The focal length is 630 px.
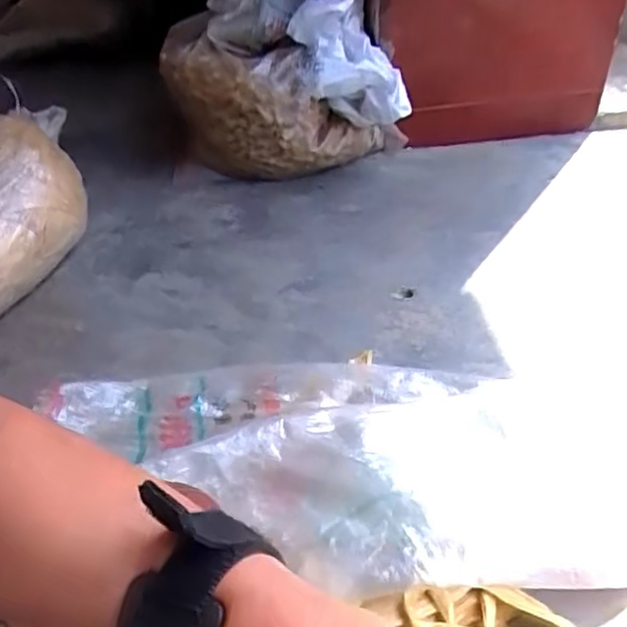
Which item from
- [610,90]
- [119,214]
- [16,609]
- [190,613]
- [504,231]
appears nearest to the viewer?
[190,613]

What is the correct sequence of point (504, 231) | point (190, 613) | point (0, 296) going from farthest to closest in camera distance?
1. point (504, 231)
2. point (0, 296)
3. point (190, 613)

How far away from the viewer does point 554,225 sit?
145.6 centimetres

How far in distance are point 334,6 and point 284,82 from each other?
175mm

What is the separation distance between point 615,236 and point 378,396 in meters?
1.039

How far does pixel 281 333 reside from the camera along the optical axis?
102.1cm

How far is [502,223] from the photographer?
47.83 inches

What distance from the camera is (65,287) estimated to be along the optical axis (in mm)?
1154

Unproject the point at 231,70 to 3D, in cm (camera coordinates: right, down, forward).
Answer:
(-17.2, -50.9, 129.8)

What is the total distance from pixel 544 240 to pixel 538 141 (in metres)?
0.233

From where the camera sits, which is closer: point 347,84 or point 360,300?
point 360,300

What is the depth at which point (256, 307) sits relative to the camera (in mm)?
1073

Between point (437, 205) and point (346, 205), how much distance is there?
184mm

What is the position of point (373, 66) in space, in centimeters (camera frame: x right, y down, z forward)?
(11.6, -48.4, 122.2)

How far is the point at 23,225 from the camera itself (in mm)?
1050

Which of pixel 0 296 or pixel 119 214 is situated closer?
pixel 0 296

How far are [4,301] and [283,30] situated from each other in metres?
0.774

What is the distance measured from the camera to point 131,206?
133.2cm

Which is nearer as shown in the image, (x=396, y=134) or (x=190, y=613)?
(x=190, y=613)

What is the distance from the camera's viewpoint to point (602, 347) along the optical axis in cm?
161.7

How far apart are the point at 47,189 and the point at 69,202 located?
0.141ft

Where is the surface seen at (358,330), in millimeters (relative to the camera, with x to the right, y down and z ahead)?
(72, 26, 1015)

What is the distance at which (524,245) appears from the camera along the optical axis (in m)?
1.338
